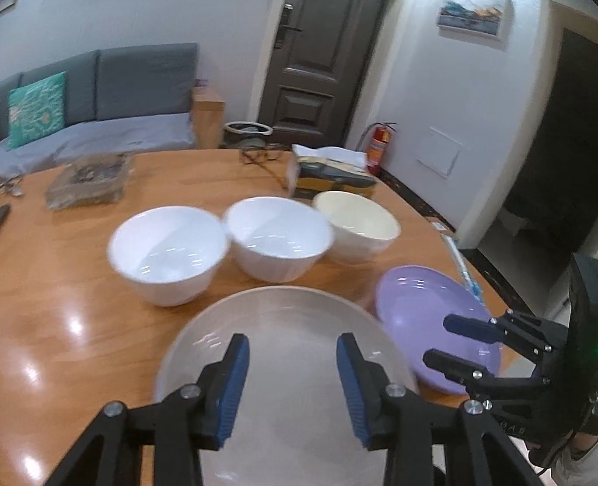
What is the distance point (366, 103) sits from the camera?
201.6 centimetres

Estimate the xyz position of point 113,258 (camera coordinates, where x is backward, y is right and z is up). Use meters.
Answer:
(-0.196, -0.164, -0.010)

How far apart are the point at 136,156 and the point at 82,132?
91.2 cm

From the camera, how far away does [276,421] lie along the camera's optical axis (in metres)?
0.175

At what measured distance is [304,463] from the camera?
0.150 metres

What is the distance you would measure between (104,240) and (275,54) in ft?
6.303

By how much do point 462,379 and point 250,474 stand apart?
169 mm

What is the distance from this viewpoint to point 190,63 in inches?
47.40

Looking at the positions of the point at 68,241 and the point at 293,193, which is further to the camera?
the point at 293,193

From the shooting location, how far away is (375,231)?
0.385 m

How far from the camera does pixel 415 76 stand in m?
1.654

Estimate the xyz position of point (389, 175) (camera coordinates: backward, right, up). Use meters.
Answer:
(-2.089, 0.748, 0.568)

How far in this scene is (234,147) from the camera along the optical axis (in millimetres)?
1433

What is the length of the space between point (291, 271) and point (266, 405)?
0.134 meters

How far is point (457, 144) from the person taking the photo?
147.5cm

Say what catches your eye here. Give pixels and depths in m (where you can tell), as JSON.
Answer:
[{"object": "tissue box", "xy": [330, 174], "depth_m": 0.469}, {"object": "glass tray", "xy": [89, 180]}, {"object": "cream bowl", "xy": [356, 224]}, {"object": "grey plate", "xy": [290, 368], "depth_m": 0.214}, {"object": "round wooden table", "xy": [32, 307]}]

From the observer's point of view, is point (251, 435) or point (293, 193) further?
point (293, 193)

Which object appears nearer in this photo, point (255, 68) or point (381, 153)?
point (255, 68)
